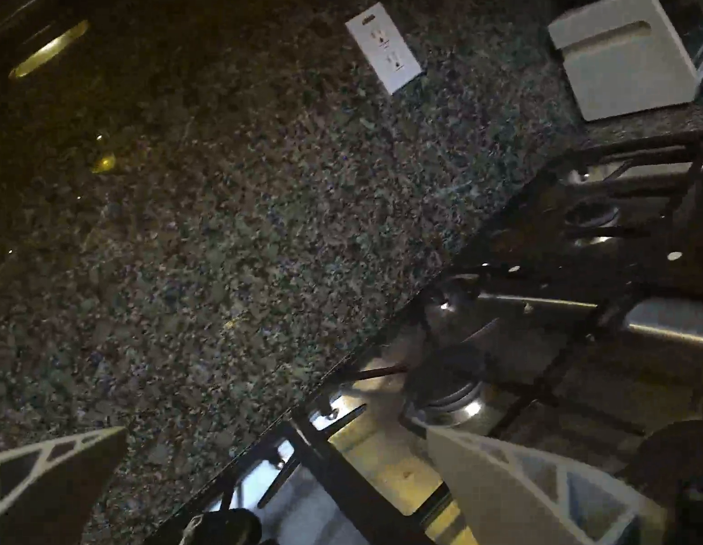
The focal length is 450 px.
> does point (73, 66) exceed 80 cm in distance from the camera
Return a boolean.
false
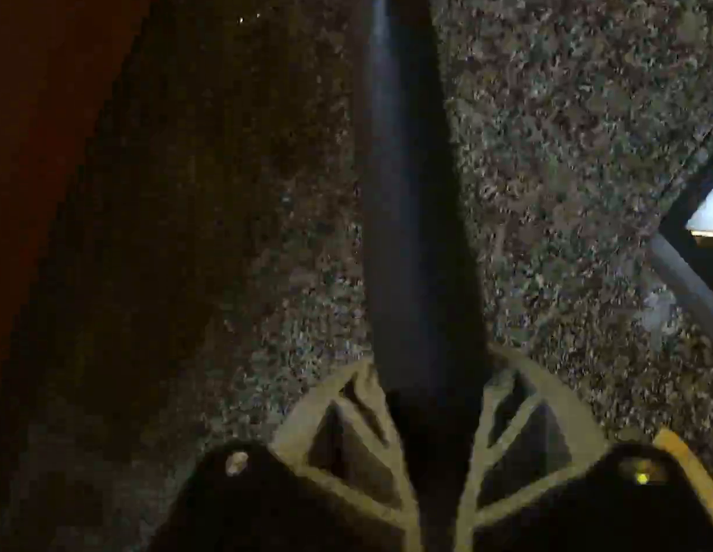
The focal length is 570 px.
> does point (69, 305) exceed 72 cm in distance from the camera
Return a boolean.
false
